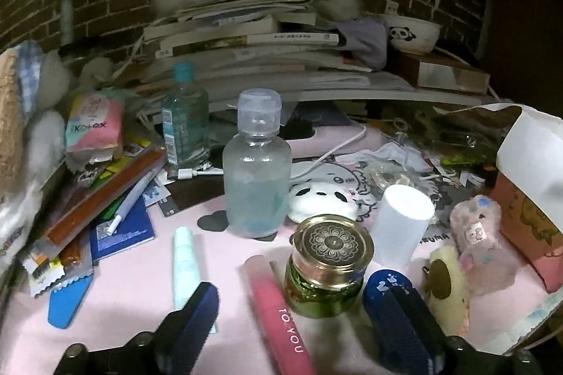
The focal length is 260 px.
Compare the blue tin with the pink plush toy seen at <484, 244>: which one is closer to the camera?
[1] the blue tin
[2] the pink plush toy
[1]
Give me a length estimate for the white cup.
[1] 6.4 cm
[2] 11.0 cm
[1]
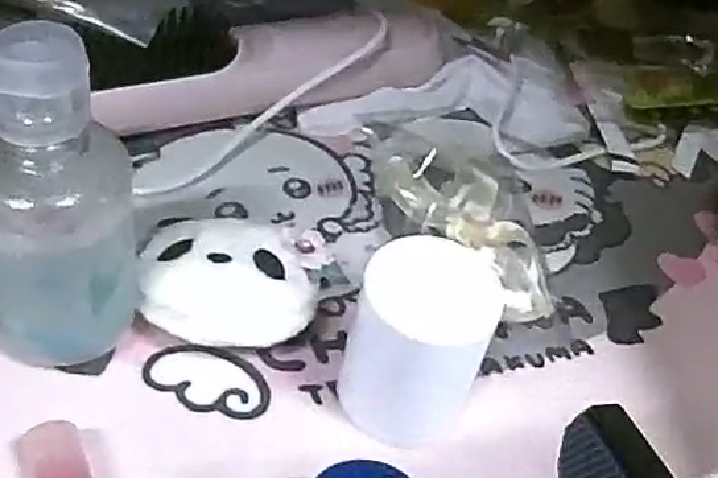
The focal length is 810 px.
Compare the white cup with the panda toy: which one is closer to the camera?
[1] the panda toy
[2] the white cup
[2]
